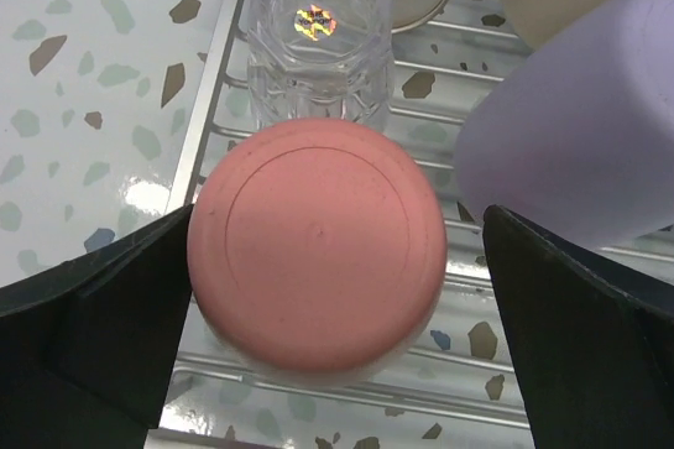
The rack at pixel <453, 381> is fixed in place; which horizontal direction should the coral-pink cup be shifted to reach it? right
The rack at pixel <453, 381> doesn't move, so does the coral-pink cup have to travel farther from the camera or closer to the camera to get to it? farther
Is the coral-pink cup under 1 inch wide? (Y/N) N
To get to the rack at pixel <453, 381>, what vertical direction in the photo does the coral-pink cup need to move in? down
